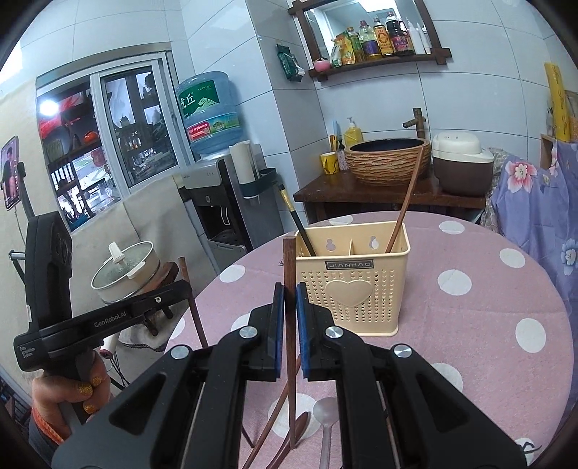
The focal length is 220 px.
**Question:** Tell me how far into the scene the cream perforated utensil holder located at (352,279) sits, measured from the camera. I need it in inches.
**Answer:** 9.5

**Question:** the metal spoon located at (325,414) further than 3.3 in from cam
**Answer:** yep

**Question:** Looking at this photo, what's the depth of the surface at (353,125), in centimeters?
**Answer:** 104.6

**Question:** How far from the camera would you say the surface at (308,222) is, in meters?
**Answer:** 1.104

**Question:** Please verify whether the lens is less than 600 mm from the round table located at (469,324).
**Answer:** yep

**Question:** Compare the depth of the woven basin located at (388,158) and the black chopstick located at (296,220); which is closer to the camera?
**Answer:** black chopstick

